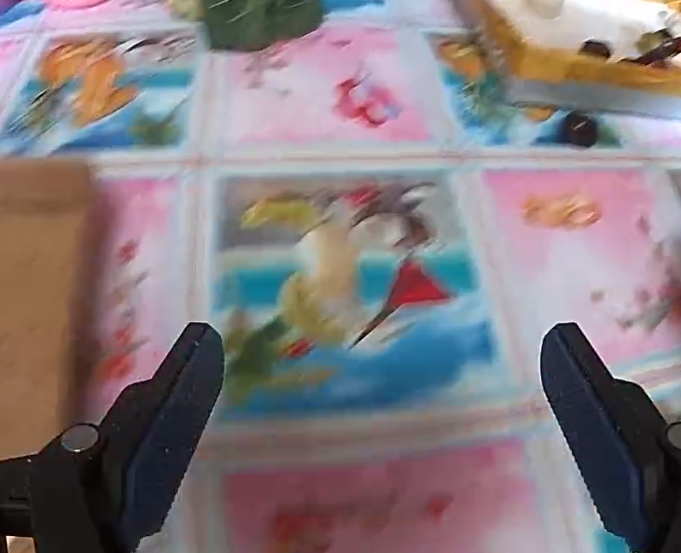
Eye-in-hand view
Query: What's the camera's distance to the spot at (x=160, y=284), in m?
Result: 0.233 m, roughly.
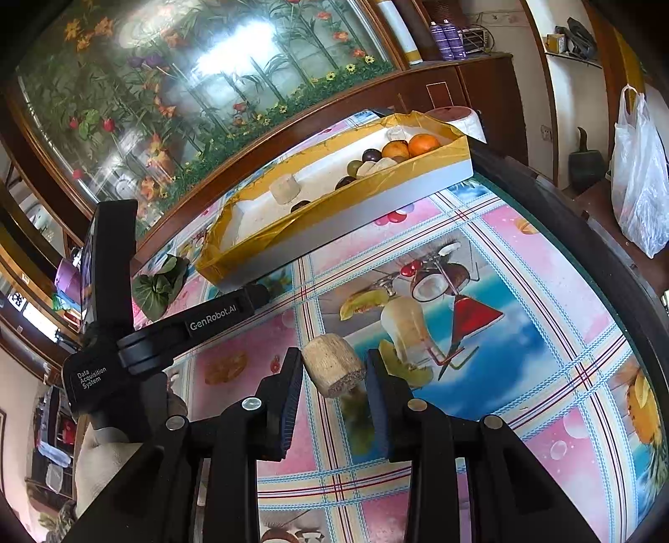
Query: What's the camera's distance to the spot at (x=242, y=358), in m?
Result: 0.202 m, roughly.
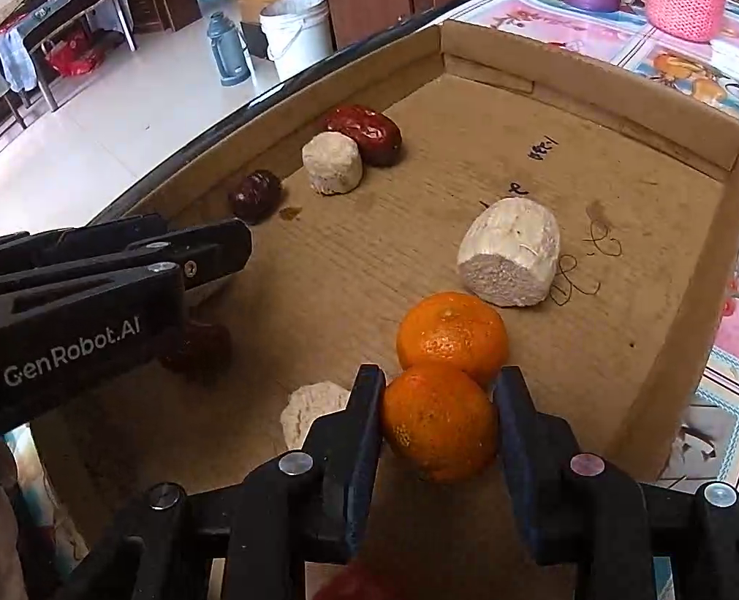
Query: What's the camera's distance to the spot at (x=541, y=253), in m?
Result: 0.135 m, roughly.
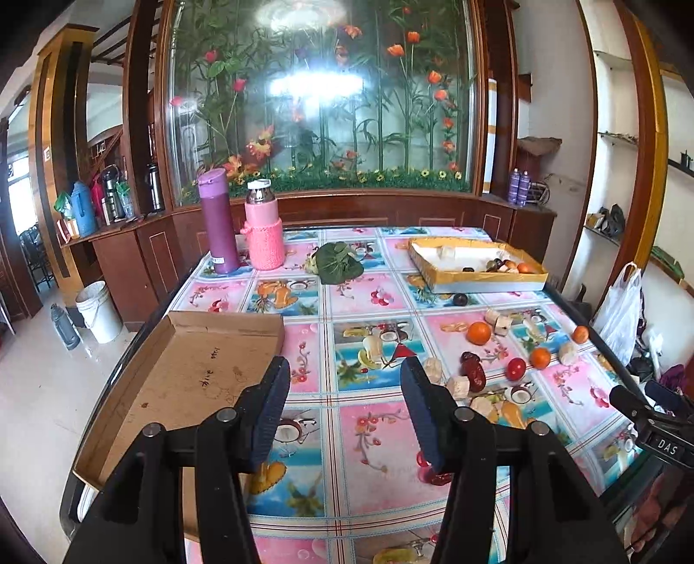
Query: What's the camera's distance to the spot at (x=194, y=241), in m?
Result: 1.348 m, roughly.
